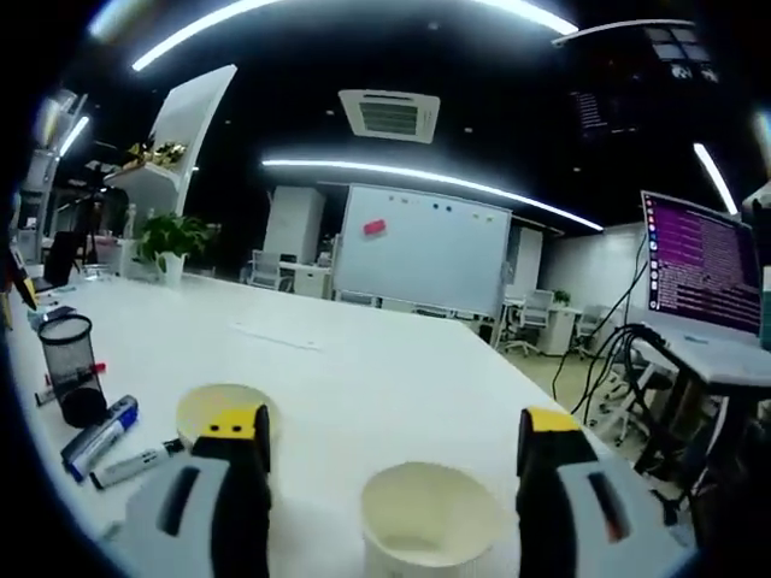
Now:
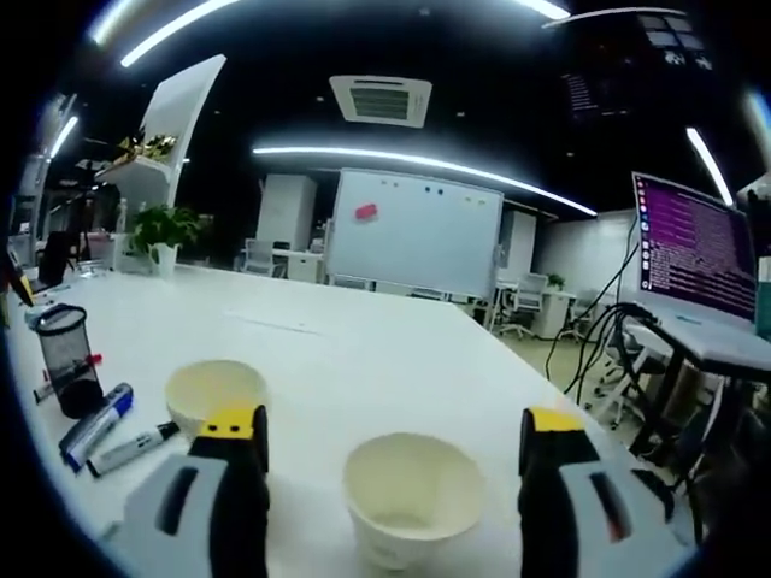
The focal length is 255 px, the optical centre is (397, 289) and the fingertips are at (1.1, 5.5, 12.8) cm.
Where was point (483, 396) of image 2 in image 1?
[490, 417]
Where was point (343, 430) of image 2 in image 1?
[352, 452]
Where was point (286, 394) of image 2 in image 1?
[293, 413]
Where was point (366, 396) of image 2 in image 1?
[374, 417]
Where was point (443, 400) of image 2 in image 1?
[450, 421]
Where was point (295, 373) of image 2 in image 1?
[303, 393]
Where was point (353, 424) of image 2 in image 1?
[361, 446]
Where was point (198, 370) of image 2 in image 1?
[206, 392]
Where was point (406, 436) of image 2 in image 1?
[421, 466]
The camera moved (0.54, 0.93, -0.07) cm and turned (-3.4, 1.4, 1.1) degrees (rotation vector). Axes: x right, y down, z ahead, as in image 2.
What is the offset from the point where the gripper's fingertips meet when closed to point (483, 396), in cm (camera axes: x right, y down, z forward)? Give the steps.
In image 1: (490, 417)
Lens distortion: too large to triangulate
Depth: about 34.0 cm
Right of the camera: about 12.9 cm
Down from the camera: about 16.0 cm
From the fingertips = (right, down, depth) - fingertips = (12.9, 16.0, 34.0) - (1.1, 5.5, 12.8) = (11.8, 10.5, 21.2) cm
Between the fingers? no
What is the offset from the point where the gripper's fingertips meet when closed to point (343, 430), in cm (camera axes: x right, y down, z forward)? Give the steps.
In image 1: (352, 452)
Lens distortion: too large to triangulate
Depth: about 23.2 cm
Right of the camera: about -5.6 cm
Down from the camera: about 14.7 cm
From the fingertips = (right, down, depth) - fingertips = (-5.6, 14.7, 23.2) - (1.1, 5.5, 12.8) = (-6.7, 9.2, 10.4) cm
Between the fingers? no
